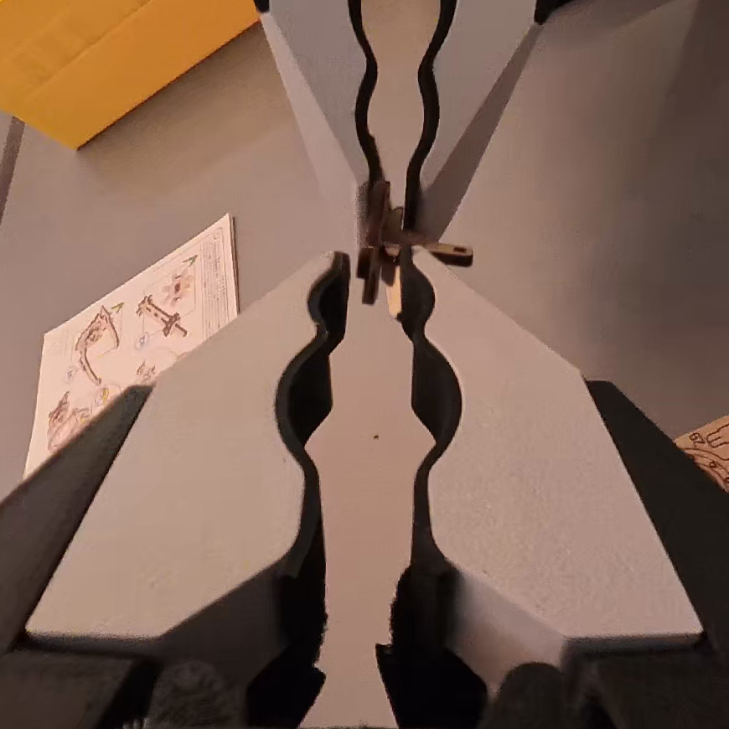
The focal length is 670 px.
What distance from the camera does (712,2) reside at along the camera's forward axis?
0.755ft

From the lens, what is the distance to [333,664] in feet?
0.71

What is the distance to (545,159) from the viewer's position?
0.806ft

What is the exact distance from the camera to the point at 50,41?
0.40m

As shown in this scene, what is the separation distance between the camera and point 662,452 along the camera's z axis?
0.276 feet
